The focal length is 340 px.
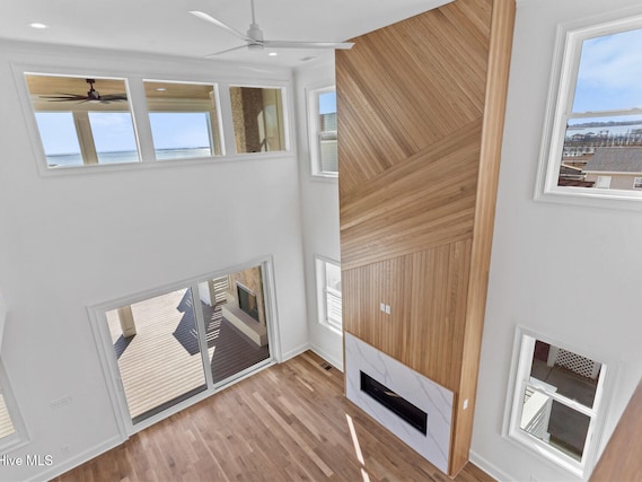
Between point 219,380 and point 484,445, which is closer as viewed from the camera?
point 484,445

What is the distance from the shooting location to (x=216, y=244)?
16.9 feet

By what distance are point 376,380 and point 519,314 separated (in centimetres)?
218

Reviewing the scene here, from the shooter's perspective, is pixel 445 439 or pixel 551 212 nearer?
pixel 551 212

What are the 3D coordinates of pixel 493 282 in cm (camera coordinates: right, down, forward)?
(186, 45, 375)

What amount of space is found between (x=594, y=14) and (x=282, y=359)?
6099 millimetres

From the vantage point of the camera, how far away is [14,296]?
145 inches

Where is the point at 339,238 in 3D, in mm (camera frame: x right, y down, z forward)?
(278, -36, 5407)

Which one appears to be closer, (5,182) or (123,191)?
(5,182)

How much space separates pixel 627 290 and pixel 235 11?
4.03 meters

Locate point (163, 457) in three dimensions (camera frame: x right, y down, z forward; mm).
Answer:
(-2113, 2891, 4525)

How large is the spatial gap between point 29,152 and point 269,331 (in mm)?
4314

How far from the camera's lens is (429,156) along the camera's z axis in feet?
11.7

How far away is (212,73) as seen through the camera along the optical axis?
187 inches

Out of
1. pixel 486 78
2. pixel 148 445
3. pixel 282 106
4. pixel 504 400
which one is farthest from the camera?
pixel 282 106

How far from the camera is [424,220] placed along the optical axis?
3761 millimetres

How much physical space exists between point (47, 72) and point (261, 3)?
2.60 meters

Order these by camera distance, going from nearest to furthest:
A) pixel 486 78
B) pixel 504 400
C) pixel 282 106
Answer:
pixel 486 78
pixel 504 400
pixel 282 106

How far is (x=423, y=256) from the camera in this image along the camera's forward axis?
3873mm

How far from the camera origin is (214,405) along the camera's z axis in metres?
5.41

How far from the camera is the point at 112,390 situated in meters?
4.56

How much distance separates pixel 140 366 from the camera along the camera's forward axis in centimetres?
537

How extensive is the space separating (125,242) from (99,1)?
268 centimetres
